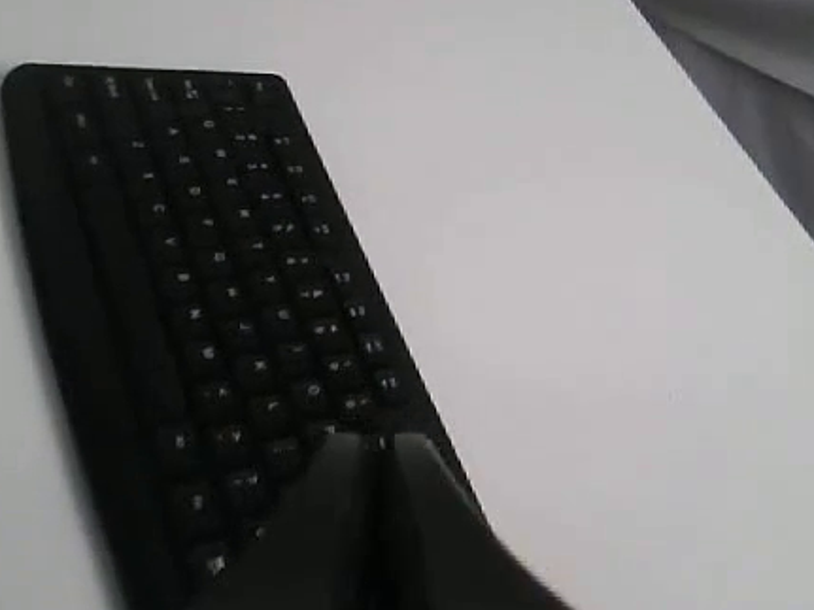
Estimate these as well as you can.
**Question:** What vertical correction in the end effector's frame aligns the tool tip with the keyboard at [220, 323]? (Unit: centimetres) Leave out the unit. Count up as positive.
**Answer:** -7.1

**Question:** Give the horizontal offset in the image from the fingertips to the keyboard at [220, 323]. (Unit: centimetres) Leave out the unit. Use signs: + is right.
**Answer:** -5.7

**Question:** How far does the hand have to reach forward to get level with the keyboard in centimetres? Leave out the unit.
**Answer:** 25.0

